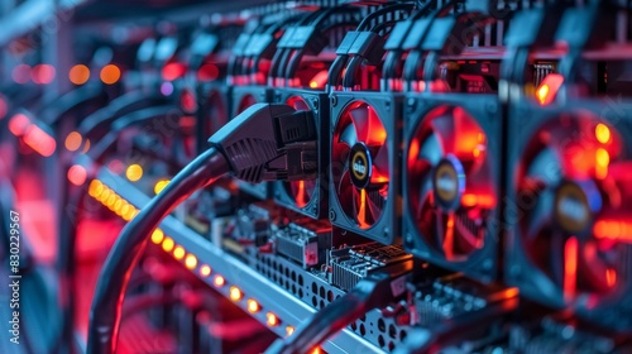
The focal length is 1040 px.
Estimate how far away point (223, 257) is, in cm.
94.6
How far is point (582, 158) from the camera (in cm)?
60.1
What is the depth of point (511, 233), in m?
0.63
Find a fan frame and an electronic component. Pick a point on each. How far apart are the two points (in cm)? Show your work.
Fan frame: pixel (493, 130), depth: about 62.7 cm
Electronic component: pixel (362, 262), depth: about 78.0 cm
Gap across the image: about 11.7 cm
Depth gap = 78.0 - 62.7 = 15.3 cm
Total distance = sqrt(gap across the image^2 + depth gap^2) = sqrt(11.7^2 + 15.3^2) = 19.3 cm
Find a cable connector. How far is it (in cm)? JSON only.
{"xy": [269, 144], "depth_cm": 79.4}
